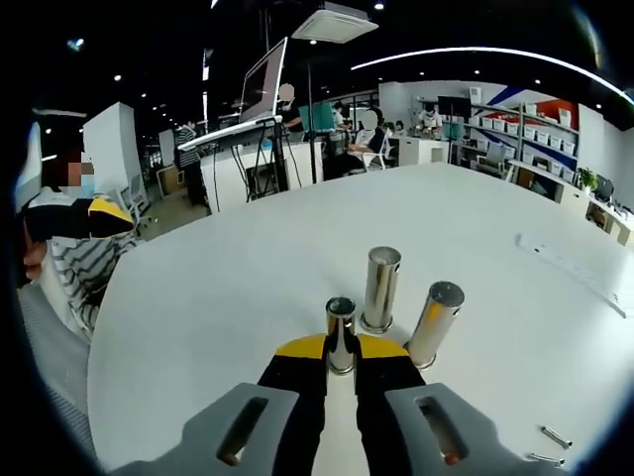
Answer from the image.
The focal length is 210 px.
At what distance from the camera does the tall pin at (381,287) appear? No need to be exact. 0.12 meters
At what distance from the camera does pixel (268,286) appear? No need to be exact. 0.19 meters
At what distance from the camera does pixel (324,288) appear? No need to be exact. 0.19 meters
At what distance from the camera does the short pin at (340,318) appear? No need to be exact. 0.09 meters
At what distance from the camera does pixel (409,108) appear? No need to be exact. 4.48 meters
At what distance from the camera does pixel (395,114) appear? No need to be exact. 4.76 meters
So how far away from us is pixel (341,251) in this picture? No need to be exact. 0.24 meters
